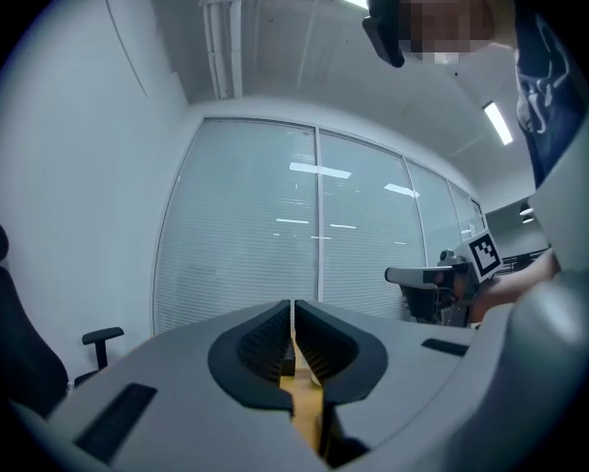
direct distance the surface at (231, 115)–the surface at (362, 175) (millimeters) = 1341
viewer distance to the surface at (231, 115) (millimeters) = 1035
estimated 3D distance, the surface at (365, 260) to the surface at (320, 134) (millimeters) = 1184
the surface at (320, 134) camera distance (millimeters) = 1180
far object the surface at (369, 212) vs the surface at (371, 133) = surface at (371, 133)
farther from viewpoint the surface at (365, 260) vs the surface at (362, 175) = surface at (362, 175)
